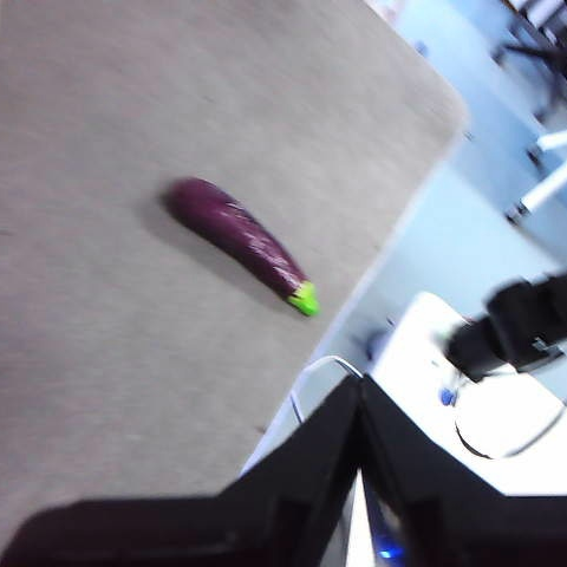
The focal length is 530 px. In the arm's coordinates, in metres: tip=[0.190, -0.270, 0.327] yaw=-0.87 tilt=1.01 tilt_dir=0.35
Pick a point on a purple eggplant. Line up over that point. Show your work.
Purple eggplant: pixel (238, 240)
Going straight down, the gripper lands at: (128, 550)
Offset right in the picture ≈ 0.034 m
Offset up in the picture ≈ 0.251 m
Picture right, in the arm's axes = (cos(yaw), sin(yaw)) = (cos(-0.87), sin(-0.87)) = (0.645, -0.764)
Picture up, in the arm's axes = (-sin(yaw), cos(yaw)) = (0.764, 0.645)
Move = offset right × picture right + offset up × picture up = 0.034 × (0.645, -0.764) + 0.251 × (0.764, 0.645) = (0.214, 0.136) m
Goal = tip + move = (0.190, -0.270) + (0.214, 0.136) = (0.404, -0.134) m
Distance to move = √(0.214² + 0.136²) = 0.254 m
Lined up before the move (within 0.02 m)? 0.254 ≥ 0.02, so no
